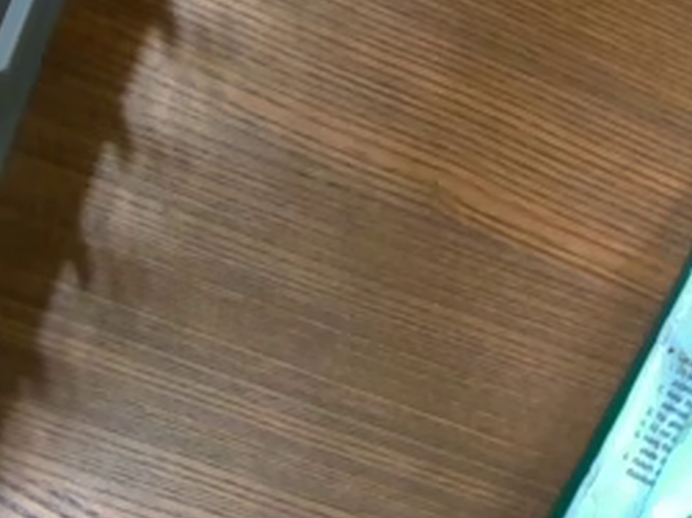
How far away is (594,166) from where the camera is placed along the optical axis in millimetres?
259

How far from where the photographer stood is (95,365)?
278 millimetres

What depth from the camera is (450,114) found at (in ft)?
0.86

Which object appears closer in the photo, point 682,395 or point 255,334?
point 682,395

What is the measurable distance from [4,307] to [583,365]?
17.3 centimetres

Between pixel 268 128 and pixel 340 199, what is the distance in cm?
3.0

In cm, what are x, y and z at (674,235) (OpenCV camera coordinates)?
(9.7, -0.7, 25.7)

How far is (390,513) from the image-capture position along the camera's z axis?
27.2 cm

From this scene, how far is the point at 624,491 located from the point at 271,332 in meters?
0.11

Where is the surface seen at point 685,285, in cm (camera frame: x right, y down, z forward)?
(9.8, 0.8, 25.0)

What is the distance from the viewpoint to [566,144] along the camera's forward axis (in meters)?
0.26

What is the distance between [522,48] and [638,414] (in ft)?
0.37

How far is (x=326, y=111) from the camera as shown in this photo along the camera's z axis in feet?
0.87

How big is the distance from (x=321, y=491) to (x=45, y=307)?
0.10 metres

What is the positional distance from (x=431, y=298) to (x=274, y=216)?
0.05 m

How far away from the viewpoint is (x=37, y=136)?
275 millimetres

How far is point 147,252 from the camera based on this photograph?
0.899ft

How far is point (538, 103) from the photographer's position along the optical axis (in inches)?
10.21

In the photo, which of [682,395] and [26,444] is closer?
[682,395]

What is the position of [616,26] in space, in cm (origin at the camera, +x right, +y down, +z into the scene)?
(8.0, -6.9, 25.5)
